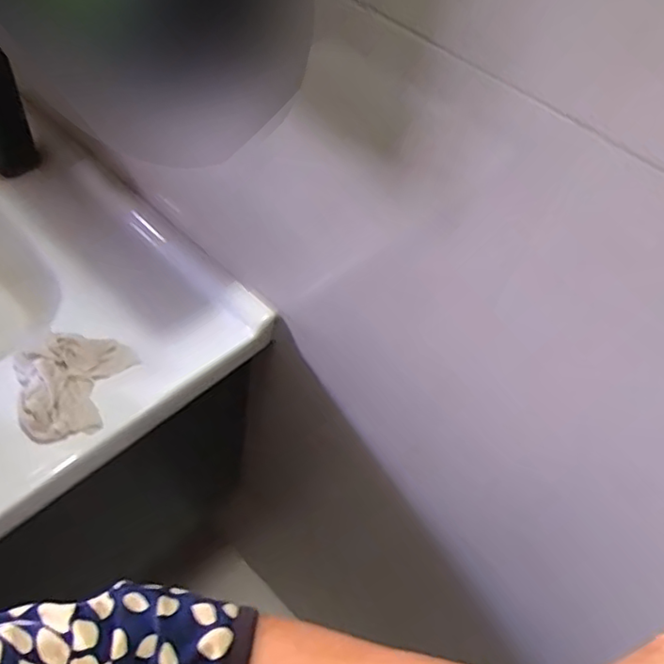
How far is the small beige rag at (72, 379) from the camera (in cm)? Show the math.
Opposite edges: (14, 362), (137, 362)
True span ~ 11.8 cm
Span in pixels = 137 - 14 = 123 px
Focal length ~ 640 px
Distance = focal length * true span / span in pixels = 640 * 11.8 / 123 = 61.4 cm
